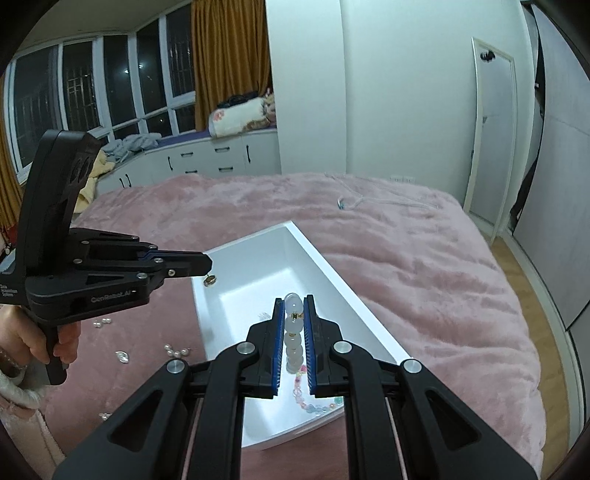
Need depth of the bedspread located at (405,266) from the camera. Reply in plain English. The estimated depth of the bedspread located at (405,266) from the camera is 40 cm.
Is point (336,436) or is point (327,203) the farther one from the camera? Reply in plain English. When point (336,436) and point (327,203) are compared by camera distance, the farther is point (327,203).
Please report the distance between the lens and point (273,236). Reply in plain English. The z-distance from the camera to point (273,236) is 39 cm.
Compute the norm of the vector from point (279,274) to the bedspread located at (405,266). Reply in plain English. The straight-line distance between point (279,274) and the bedspread located at (405,266) is 25 cm.
How much distance separates the camera from point (191,127)? Reply in plain English. Point (191,127) appears at a camera distance of 212 cm.
What depth does the camera see point (450,333) at? Reply in plain English. Seen from the camera, point (450,333) lies at a depth of 27 cm.
When you look at this photo, can you tell me which of the two, point (279,274) or point (171,140), is positioned farther away from the camera that took it? Reply in plain English. Between point (171,140) and point (279,274), the one that lies farther from the camera is point (171,140).
